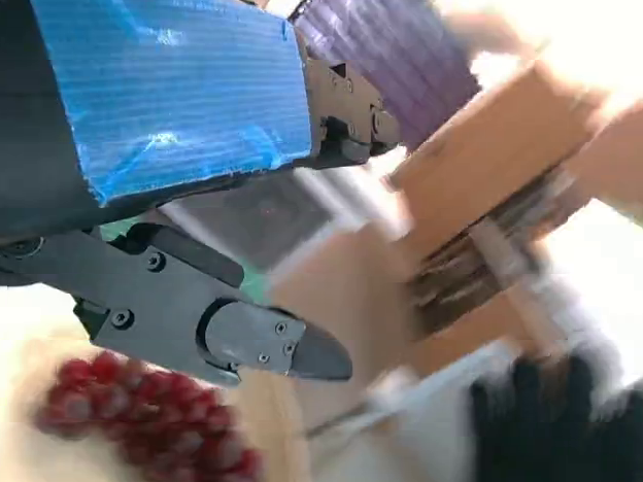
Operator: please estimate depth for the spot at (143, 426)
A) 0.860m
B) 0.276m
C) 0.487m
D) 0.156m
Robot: B
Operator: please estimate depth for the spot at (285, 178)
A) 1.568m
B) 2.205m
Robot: A
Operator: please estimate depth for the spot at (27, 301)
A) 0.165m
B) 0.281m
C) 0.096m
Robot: B
